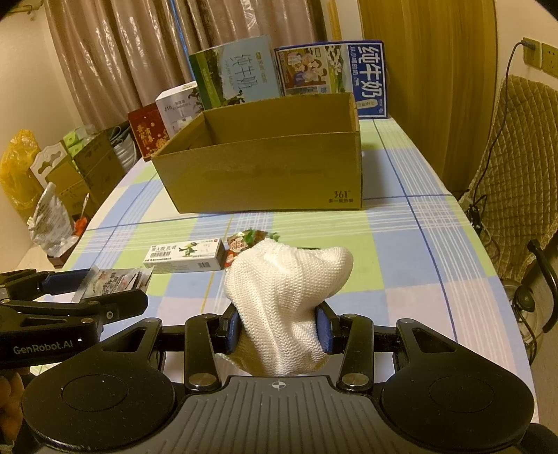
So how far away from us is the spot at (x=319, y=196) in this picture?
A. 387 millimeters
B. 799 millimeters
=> A. 387 millimeters
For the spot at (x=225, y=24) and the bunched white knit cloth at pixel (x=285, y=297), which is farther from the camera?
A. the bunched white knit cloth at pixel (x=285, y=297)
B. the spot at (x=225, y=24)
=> B. the spot at (x=225, y=24)
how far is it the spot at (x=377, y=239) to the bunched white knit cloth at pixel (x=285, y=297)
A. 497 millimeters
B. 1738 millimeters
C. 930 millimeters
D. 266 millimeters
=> D. 266 millimeters
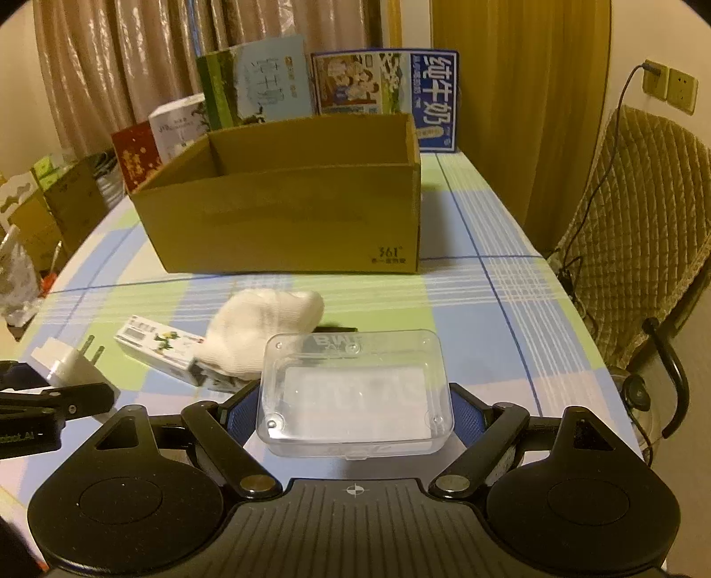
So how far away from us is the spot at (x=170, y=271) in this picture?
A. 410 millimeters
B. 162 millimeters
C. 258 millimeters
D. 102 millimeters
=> A. 410 millimeters
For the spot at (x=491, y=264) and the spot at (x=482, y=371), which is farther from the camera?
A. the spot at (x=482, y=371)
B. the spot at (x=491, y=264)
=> B. the spot at (x=491, y=264)
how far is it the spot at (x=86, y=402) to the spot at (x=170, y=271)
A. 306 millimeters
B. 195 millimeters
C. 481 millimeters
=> A. 306 millimeters
